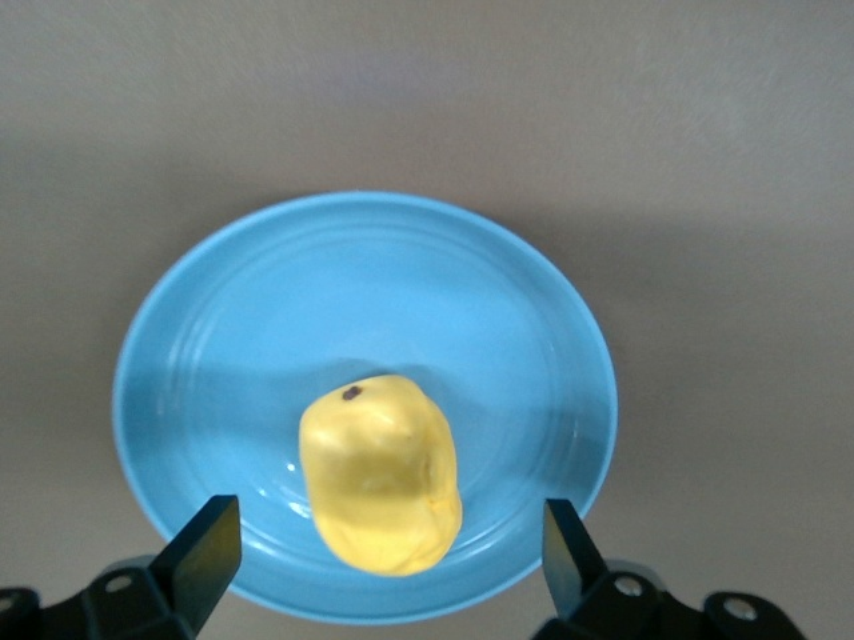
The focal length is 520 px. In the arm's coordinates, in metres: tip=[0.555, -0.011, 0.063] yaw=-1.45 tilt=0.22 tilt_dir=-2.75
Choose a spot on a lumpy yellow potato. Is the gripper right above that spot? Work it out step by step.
Lumpy yellow potato: at (378, 456)
Where the gripper would land: (395, 471)
Offset right in the picture: about -0.006 m
Offset up in the picture: about 0.006 m
Picture right, in the arm's axes = (cos(yaw), sin(yaw)) = (cos(-1.45), sin(-1.45)) = (0.121, -0.993)
Picture up, in the arm's axes = (-sin(yaw), cos(yaw)) = (0.993, 0.121)
Move = offset right * picture right + offset up * picture up = -0.006 * (0.121, -0.993) + 0.006 * (0.993, 0.121) = (0.005, 0.007) m
Target = tip + move = (0.555, -0.011) + (0.005, 0.007) = (0.560, -0.004) m
Length of the move = sqrt(0.005^2 + 0.007^2) = 0.009 m
Lined up (within 0.02 m)? 0.009 < 0.02, so yes
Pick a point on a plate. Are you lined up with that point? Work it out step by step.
Plate: at (318, 294)
Where the gripper would land: (395, 471)
Offset right in the picture: about -0.028 m
Offset up in the picture: about 0.056 m
Picture right, in the arm's axes = (cos(yaw), sin(yaw)) = (cos(-1.45), sin(-1.45)) = (0.121, -0.993)
Picture up, in the arm's axes = (-sin(yaw), cos(yaw)) = (0.993, 0.121)
Move = offset right * picture right + offset up * picture up = -0.028 * (0.121, -0.993) + 0.056 * (0.993, 0.121) = (0.052, 0.035) m
Target = tip + move = (0.555, -0.011) + (0.052, 0.035) = (0.607, 0.024) m
Length of the move = sqrt(0.052^2 + 0.035^2) = 0.063 m
Lined up (within 0.02 m)? 0.063 >= 0.02, so no
